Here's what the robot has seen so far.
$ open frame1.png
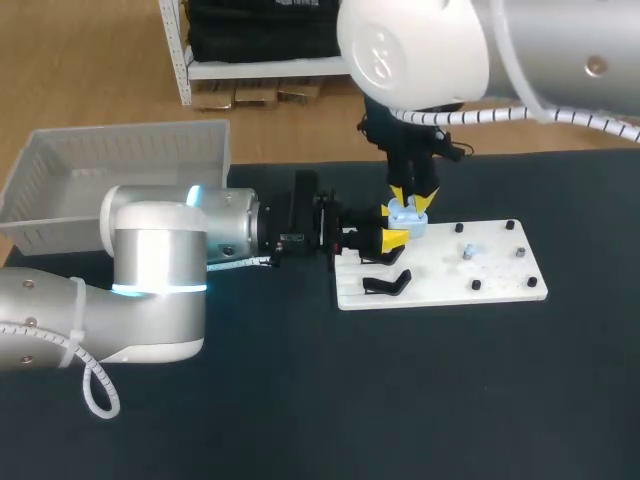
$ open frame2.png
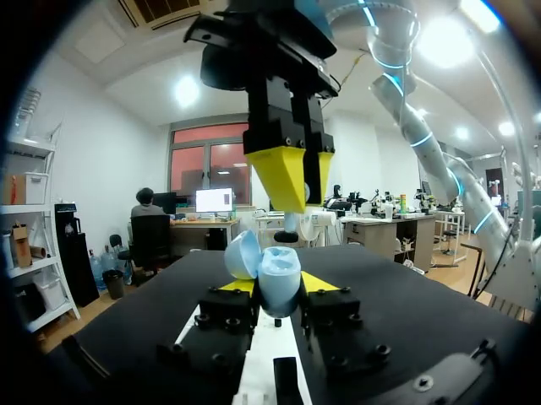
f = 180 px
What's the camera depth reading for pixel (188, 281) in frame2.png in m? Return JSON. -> {"answer_m": 0.36}
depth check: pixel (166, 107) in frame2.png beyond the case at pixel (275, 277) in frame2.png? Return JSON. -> {"answer": true}
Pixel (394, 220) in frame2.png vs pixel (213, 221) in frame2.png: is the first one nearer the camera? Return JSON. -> {"answer": true}
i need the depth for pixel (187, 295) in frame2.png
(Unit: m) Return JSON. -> {"answer_m": 0.29}
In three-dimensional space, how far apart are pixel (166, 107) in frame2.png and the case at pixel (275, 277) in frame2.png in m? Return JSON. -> {"answer_m": 3.10}
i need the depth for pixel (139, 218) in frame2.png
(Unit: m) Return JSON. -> {"answer_m": 1.28}
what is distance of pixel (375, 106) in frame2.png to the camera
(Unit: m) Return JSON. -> {"answer_m": 2.34}
